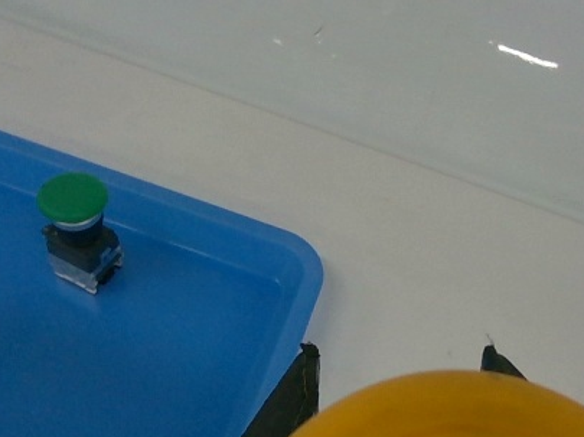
Query: From this photo, how wide is the green-capped button at x=71, y=198? Use cm.
Result: 3.6
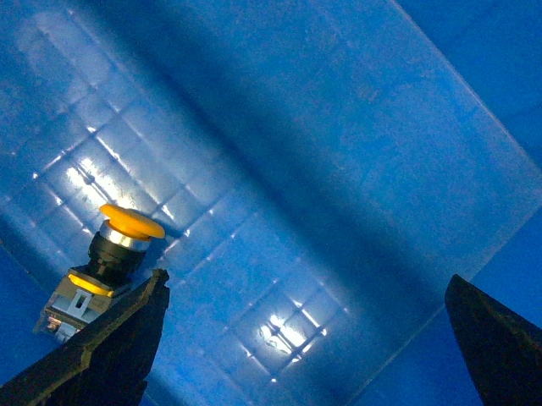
Query: From this photo, how wide is the yellow domed button cap at x=124, y=220? Use cm.
Result: 1.4
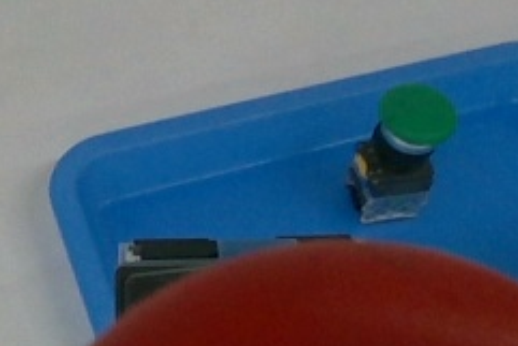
Query: From this photo, how wide is the green button at x=415, y=110? Use cm.
Result: 3.8
